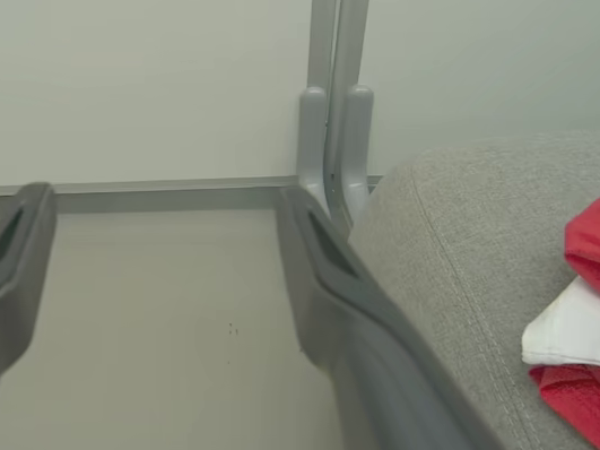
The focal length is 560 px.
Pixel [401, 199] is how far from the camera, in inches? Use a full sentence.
By my estimate, pixel [401, 199] is 19.7 inches from the camera.
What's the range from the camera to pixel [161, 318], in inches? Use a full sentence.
The distance between the lens and pixel [161, 318] is 30.6 inches.
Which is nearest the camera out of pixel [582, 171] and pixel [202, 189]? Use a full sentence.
Of pixel [582, 171] and pixel [202, 189], the lower depth value goes to pixel [582, 171].
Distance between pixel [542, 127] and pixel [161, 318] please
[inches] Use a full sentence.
Taking depth into account, pixel [542, 127] and pixel [161, 318] are 24.8 inches apart.
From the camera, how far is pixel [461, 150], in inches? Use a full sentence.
Measured from the camera, pixel [461, 150] is 20.3 inches away.
